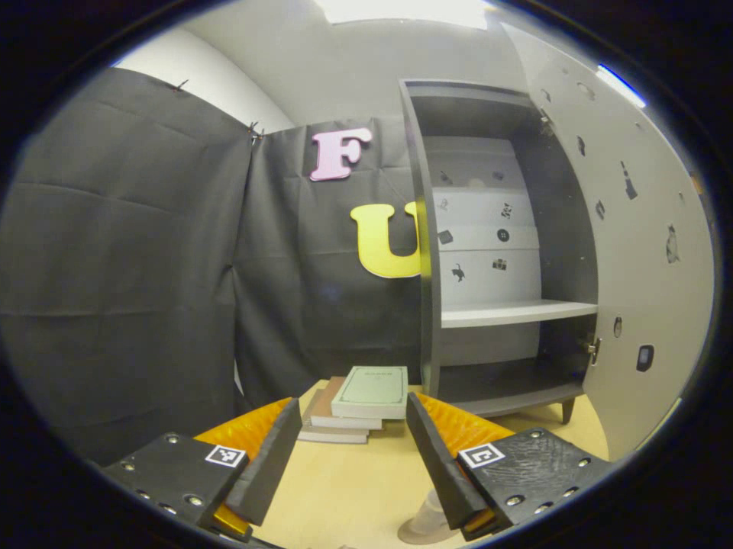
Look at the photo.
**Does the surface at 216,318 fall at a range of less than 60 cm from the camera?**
no

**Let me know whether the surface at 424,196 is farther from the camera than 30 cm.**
yes

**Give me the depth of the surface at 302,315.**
89 cm

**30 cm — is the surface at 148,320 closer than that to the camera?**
no

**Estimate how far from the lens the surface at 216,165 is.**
84 cm

